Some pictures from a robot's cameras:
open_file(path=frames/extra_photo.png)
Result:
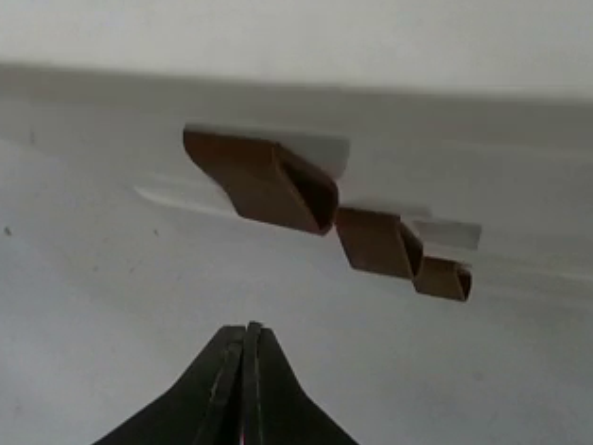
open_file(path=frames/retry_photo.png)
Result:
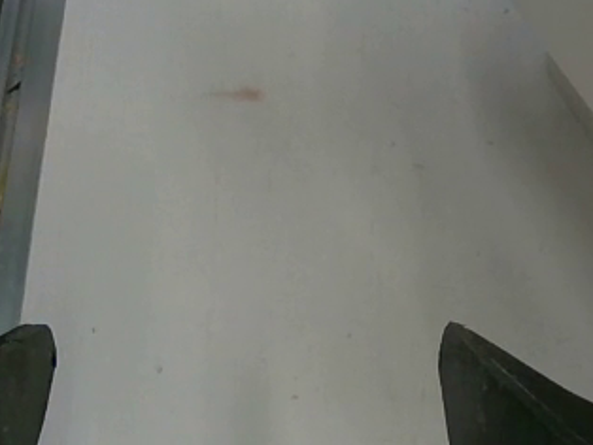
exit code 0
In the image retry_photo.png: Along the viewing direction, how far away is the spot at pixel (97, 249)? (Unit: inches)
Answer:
14.6 in.
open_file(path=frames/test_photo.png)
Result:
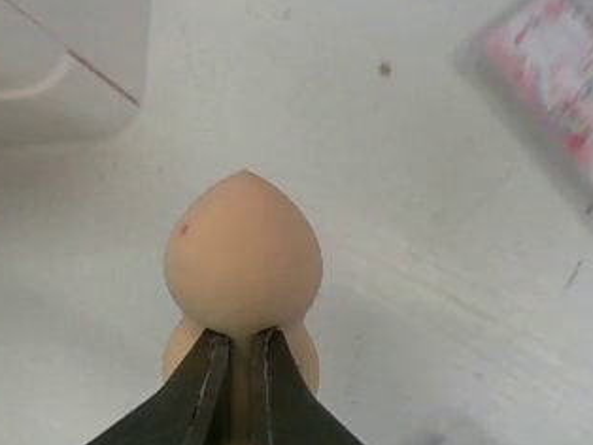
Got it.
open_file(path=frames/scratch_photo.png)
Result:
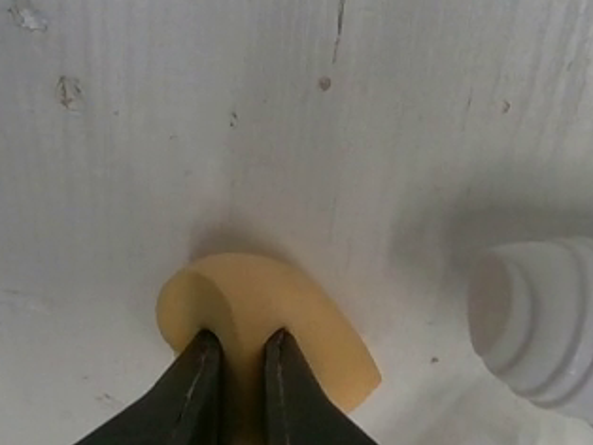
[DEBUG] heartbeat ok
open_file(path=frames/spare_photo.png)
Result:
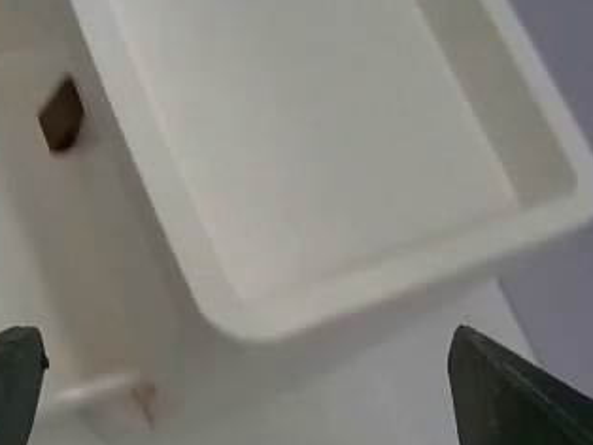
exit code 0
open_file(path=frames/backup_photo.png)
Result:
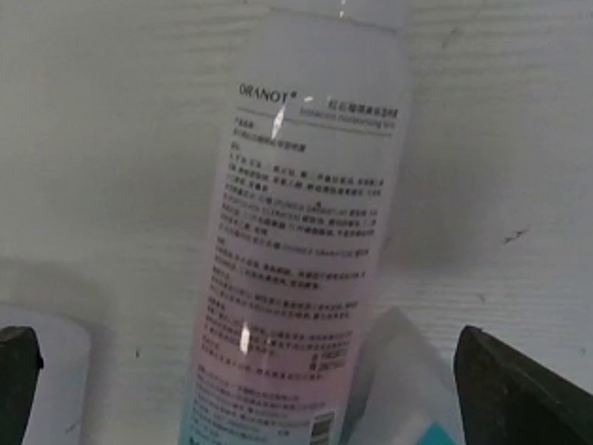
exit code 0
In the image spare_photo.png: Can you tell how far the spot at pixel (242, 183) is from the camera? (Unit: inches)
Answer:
11.9 in.
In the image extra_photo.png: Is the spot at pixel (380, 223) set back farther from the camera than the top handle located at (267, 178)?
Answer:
Yes.
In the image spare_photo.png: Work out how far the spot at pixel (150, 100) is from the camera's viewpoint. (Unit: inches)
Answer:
11.9 in.
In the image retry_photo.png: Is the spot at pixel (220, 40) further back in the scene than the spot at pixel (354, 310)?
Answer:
Yes.
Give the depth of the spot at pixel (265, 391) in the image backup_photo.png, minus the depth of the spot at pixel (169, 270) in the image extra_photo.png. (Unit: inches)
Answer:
-8.1 in.
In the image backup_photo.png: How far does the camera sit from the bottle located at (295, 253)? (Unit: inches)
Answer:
6.7 in.
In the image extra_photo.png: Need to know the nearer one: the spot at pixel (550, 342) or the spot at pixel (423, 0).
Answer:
The spot at pixel (423, 0).
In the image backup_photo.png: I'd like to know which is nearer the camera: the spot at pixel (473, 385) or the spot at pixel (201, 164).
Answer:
The spot at pixel (473, 385).
